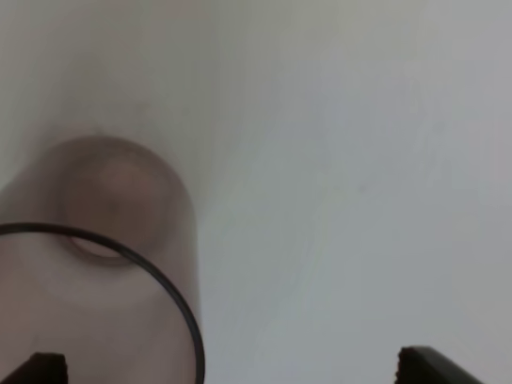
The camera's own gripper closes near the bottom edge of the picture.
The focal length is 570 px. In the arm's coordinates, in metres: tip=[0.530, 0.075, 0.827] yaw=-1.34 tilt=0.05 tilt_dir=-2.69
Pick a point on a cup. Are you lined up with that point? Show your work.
Cup: pixel (127, 216)
Going straight down, the gripper lands at: (218, 192)
Offset right in the image ≈ -0.035 m
Offset up in the image ≈ -0.009 m
Image right, in the arm's axes = (cos(yaw), sin(yaw)) = (cos(-1.34), sin(-1.34)) = (0.229, -0.973)
Image up, in the arm's axes = (-sin(yaw), cos(yaw)) = (0.973, 0.229)
Move = offset right * image right + offset up * image up = -0.035 * (0.229, -0.973) + (-0.009) * (0.973, 0.229) = (-0.017, 0.032) m
New position = tip + move = (0.530, 0.075) + (-0.017, 0.032) = (0.513, 0.107) m
Distance to move = sqrt((-0.017)^2 + 0.032^2) = 0.036 m
Lined up (within 0.02 m)? 0.036 >= 0.02, so no
